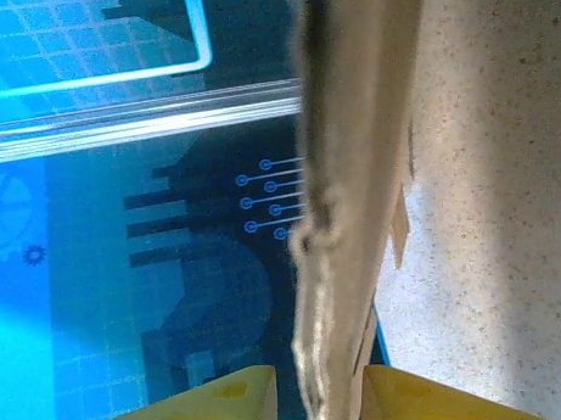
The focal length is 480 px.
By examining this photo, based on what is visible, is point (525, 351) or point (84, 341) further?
point (84, 341)

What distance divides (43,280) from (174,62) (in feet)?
1.12

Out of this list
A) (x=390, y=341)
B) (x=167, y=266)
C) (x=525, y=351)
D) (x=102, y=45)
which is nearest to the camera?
(x=525, y=351)

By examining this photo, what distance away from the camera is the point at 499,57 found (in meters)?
0.22

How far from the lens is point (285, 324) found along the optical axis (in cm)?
63.6

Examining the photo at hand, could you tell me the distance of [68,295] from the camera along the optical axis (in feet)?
2.13

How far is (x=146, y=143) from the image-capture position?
2.398 feet

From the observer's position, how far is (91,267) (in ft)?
2.18

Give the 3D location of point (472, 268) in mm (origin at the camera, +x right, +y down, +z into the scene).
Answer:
(120, 36, 289)

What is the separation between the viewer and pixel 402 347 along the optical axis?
485mm

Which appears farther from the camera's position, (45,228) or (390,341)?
(45,228)

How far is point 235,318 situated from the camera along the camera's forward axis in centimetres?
63.9

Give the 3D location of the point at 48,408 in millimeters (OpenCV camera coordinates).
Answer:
(-286, 245, 600)

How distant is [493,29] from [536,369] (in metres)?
0.17

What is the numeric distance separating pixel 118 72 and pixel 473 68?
20.61 inches

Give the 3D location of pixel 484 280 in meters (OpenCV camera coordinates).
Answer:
(0.123, 0.042, 0.277)

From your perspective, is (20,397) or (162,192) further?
(162,192)

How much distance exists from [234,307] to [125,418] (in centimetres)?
58.2

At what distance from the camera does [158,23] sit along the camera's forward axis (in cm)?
58.3

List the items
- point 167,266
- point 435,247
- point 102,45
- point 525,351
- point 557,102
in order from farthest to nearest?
point 167,266
point 102,45
point 435,247
point 525,351
point 557,102

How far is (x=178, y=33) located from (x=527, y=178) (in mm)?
501

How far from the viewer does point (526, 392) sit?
251 mm

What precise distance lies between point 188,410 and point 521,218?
0.673 ft
